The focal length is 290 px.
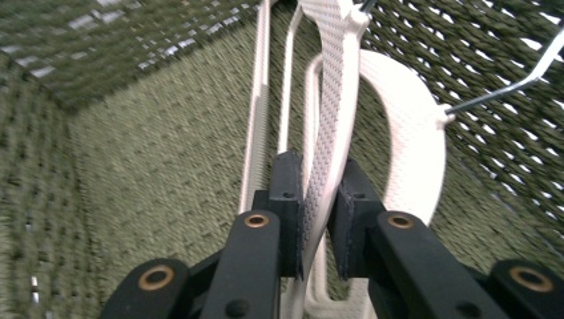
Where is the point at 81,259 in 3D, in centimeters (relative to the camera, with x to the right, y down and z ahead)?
(-13.1, 6.6, 18.7)

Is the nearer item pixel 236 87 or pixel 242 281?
pixel 242 281

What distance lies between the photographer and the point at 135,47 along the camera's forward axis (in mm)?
262

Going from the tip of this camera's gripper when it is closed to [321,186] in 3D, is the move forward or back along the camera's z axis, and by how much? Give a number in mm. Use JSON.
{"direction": "back", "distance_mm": 26}

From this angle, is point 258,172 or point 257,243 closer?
point 257,243

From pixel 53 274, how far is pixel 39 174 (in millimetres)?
70

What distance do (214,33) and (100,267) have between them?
0.757ft

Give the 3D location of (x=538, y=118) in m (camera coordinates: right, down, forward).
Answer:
(0.122, -0.019, 0.137)

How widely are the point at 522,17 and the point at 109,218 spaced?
273mm

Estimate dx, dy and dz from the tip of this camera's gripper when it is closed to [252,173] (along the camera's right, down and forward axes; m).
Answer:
(-0.032, 0.003, 0.098)

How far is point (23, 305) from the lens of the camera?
0.132 metres

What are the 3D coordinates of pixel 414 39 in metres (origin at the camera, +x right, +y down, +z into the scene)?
(0.082, -0.075, 0.178)

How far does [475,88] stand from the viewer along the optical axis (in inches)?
6.21

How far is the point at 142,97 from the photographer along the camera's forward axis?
270mm

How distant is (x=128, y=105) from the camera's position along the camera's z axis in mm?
268

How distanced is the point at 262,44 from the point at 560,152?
0.221 metres

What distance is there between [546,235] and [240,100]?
0.754ft

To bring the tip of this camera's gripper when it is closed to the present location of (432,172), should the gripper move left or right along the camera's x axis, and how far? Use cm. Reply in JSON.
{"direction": "right", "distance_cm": 4.1}

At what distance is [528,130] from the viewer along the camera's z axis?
5.69 inches

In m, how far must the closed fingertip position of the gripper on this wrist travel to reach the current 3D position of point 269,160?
0.110

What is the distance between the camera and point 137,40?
25.9cm

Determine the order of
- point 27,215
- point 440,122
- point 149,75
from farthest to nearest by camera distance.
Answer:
1. point 149,75
2. point 27,215
3. point 440,122

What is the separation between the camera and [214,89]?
10.29 inches

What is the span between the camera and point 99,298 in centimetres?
18.8

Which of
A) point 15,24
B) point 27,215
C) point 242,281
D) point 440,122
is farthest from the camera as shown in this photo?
point 15,24

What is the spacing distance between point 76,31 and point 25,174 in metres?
0.125
